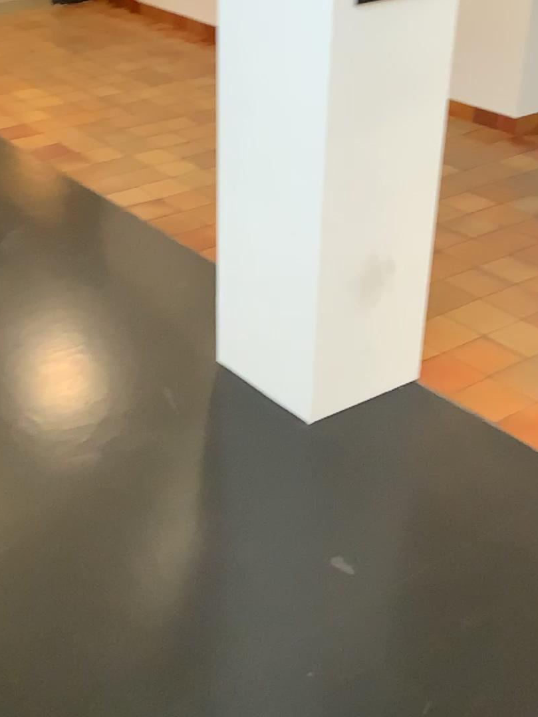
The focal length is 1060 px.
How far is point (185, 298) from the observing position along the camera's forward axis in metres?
4.96

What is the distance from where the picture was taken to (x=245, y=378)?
4.38 meters

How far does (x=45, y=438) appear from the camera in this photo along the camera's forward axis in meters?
4.02

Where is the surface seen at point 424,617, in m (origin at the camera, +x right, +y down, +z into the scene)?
(0.46, 0.77, 3.26)

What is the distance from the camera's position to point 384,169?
380cm

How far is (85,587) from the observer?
3.32 metres

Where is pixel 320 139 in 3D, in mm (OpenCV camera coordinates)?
(172, -742, 3576)

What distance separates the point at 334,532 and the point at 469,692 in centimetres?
75

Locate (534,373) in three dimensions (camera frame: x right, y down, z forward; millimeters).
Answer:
(1099, 59, 4513)

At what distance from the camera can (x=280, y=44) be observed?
3620mm

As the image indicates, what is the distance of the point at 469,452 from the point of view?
402cm

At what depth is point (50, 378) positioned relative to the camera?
437cm

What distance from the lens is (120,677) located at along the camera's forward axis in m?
3.01
